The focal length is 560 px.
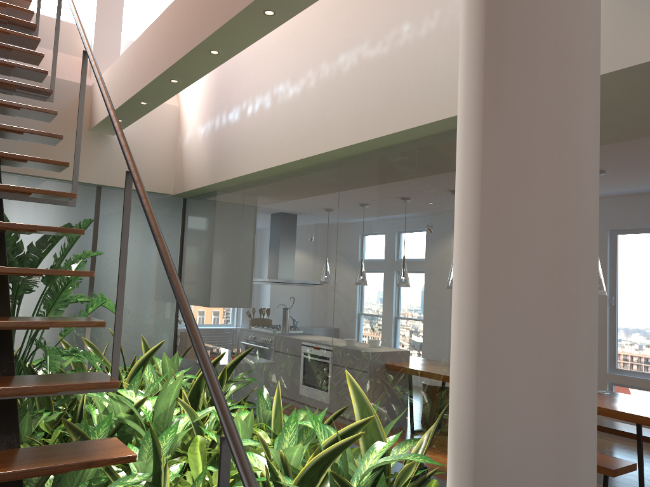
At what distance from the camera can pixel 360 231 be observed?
3134 mm

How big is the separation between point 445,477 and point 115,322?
161 centimetres

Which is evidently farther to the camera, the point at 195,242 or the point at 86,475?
the point at 195,242

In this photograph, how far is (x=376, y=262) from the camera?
3.00 m

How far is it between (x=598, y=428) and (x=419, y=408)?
125 inches

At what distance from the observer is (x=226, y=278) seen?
443cm

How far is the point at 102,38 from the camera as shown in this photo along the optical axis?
4.84 meters

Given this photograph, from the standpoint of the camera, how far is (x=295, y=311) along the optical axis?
142 inches

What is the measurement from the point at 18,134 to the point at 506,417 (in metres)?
2.52

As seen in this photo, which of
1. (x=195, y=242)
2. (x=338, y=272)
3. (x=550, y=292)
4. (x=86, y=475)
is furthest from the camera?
(x=195, y=242)

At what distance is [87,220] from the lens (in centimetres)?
355

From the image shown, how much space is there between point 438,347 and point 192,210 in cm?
314

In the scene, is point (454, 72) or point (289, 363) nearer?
point (454, 72)

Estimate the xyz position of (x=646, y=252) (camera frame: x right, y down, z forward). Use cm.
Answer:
(364, 10, 637)

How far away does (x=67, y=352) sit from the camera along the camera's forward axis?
11.1 feet

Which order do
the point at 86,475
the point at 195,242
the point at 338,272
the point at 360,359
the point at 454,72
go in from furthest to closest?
the point at 195,242 → the point at 338,272 → the point at 360,359 → the point at 454,72 → the point at 86,475

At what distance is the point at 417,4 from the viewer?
8.84 ft

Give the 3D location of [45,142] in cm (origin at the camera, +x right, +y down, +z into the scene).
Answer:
(-141, -51, 283)

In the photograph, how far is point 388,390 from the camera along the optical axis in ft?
9.36

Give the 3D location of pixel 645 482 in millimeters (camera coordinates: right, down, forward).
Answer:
(2673, 1991, 4690)

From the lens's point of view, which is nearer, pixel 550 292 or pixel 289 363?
pixel 550 292

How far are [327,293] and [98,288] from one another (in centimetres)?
243

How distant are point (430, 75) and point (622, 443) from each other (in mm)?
5144
